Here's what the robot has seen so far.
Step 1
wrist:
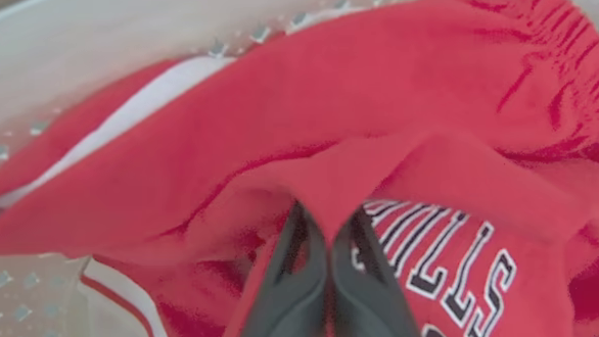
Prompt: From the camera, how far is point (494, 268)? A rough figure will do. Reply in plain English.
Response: About 110 millimeters.

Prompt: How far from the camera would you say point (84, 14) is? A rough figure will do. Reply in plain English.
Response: 114 millimeters or so.

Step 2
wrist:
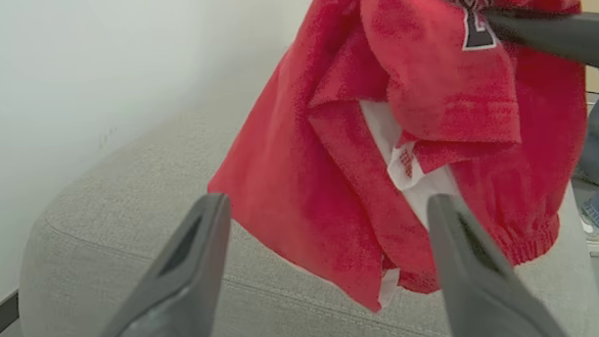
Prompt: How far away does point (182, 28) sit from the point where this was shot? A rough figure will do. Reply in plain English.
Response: That's 1021 millimeters.

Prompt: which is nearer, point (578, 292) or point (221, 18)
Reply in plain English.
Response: The closer one is point (578, 292).

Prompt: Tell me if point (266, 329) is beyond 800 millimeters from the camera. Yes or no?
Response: no

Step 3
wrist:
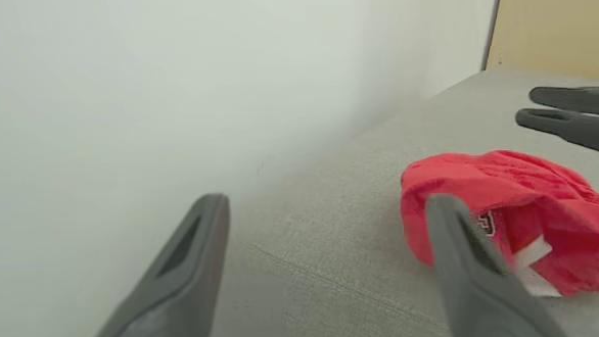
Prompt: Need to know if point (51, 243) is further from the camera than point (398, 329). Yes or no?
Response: yes

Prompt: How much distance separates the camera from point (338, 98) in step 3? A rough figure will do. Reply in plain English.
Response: 1061 millimeters or so.

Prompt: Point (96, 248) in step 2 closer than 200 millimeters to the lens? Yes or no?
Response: no

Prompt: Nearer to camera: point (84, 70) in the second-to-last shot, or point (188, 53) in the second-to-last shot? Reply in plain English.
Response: Point (84, 70) in the second-to-last shot is in front.

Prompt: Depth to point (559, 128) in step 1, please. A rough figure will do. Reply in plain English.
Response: About 122 millimeters from the camera.

